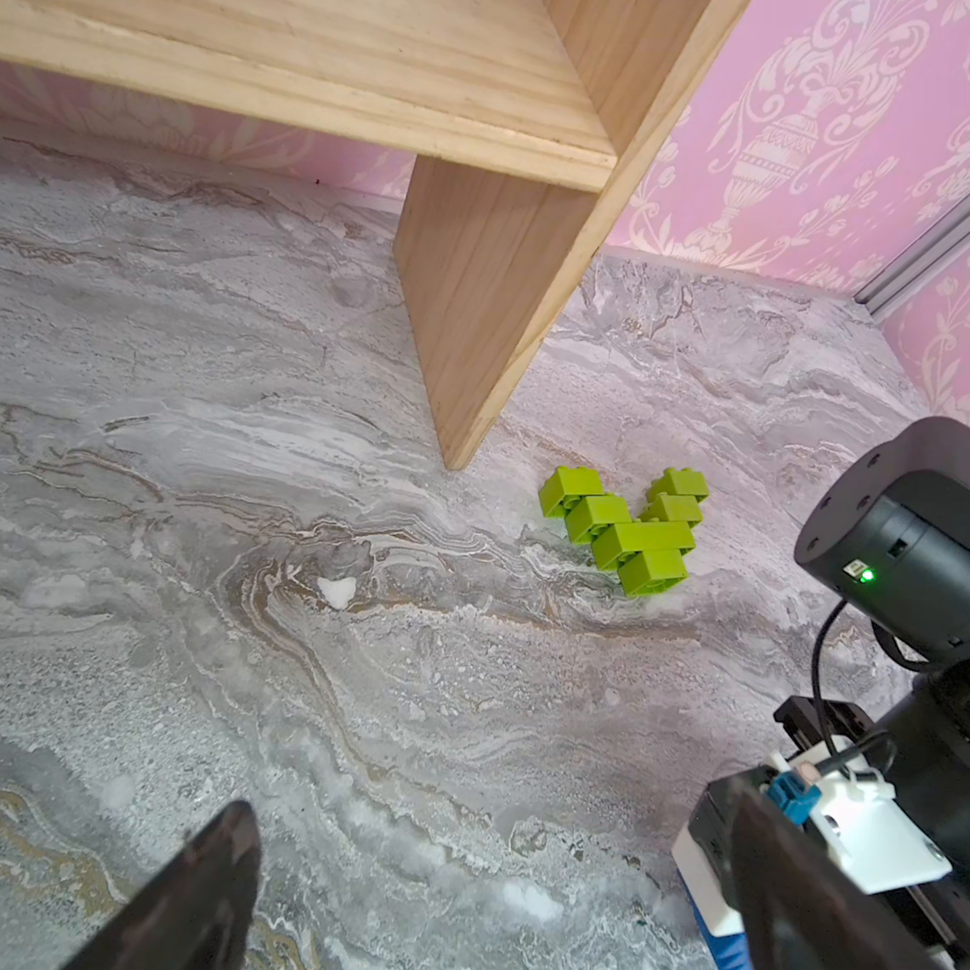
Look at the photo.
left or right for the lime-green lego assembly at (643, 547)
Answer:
right
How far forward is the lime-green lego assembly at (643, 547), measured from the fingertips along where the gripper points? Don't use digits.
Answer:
two hundred sixty-three millimetres
